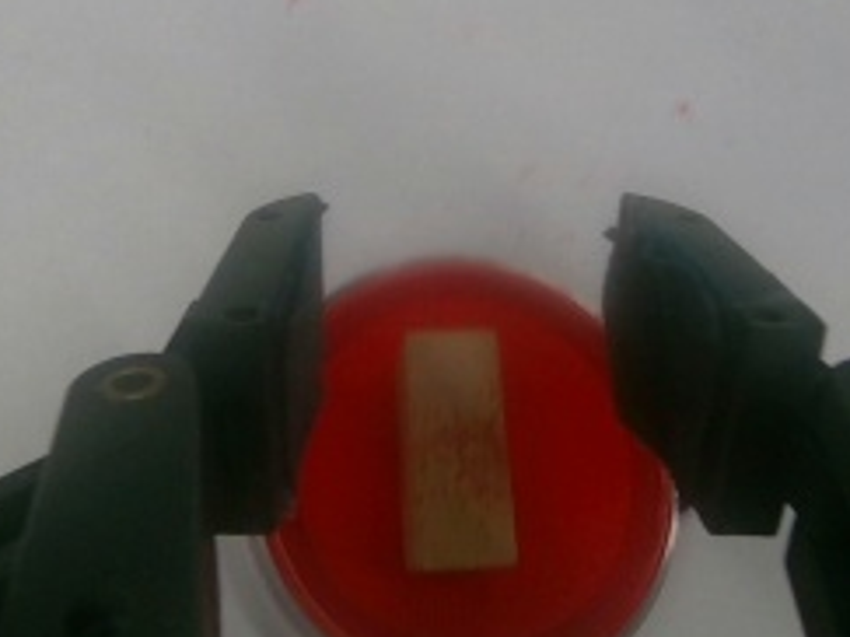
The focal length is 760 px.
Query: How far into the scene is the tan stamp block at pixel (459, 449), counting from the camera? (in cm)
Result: 11.3 cm
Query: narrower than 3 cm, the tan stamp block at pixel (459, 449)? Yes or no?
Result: yes
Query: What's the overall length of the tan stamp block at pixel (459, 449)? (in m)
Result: 0.035 m
